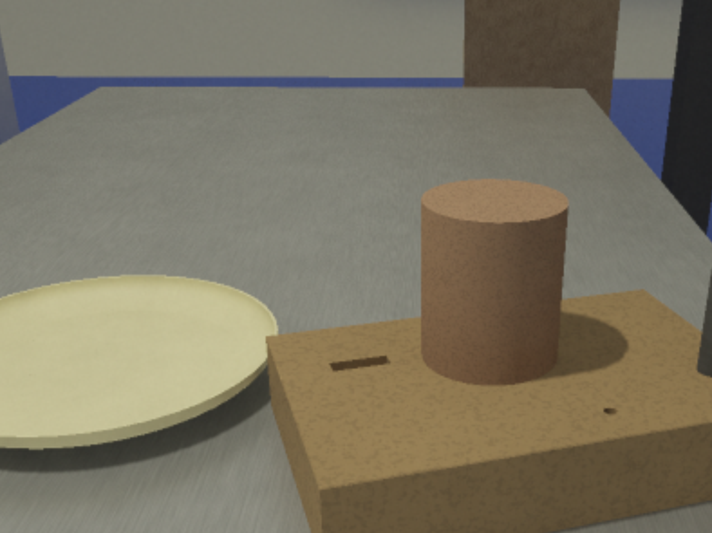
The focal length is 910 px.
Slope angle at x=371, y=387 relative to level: 0 deg
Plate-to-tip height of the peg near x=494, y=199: 6.3 cm
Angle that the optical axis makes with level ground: 21 deg
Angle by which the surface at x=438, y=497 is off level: 90 deg
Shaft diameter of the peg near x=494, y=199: 5.4 cm
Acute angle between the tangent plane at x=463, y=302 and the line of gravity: 0 deg
